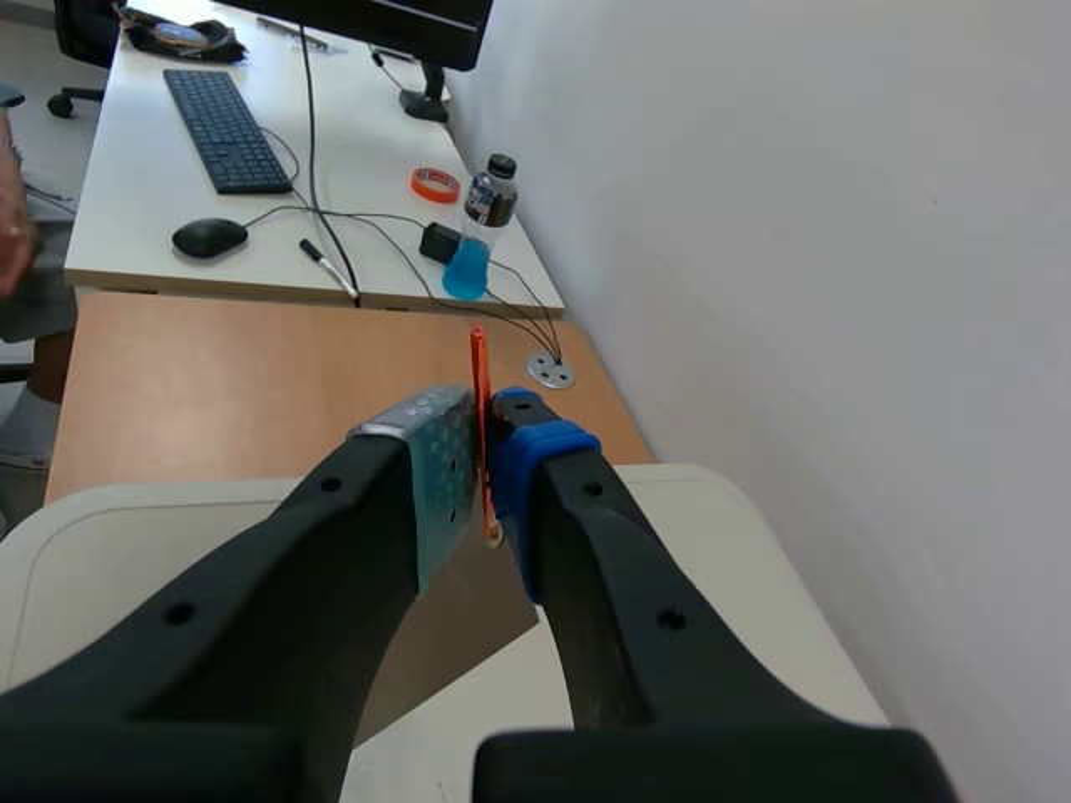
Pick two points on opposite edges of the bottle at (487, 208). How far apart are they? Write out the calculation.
True span ~ 22.5 cm
Opposite edges: (463, 297), (503, 156)
Span in the image = sqrt((503 - 463)**2 + (297 - 156)**2) = 147 px
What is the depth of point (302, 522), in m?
0.079
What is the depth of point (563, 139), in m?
1.143
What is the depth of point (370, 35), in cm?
117.1
